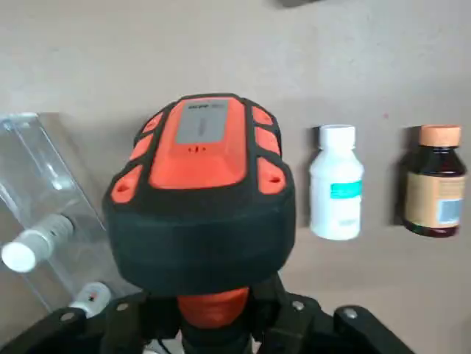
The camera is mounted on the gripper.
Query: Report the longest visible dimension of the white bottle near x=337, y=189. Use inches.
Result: 4.0in
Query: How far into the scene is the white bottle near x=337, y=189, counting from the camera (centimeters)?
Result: 24.1cm
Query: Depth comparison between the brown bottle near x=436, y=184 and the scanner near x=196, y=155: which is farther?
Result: the brown bottle
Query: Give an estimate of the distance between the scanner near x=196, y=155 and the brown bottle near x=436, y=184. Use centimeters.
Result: 24.1cm
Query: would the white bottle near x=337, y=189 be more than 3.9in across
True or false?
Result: false
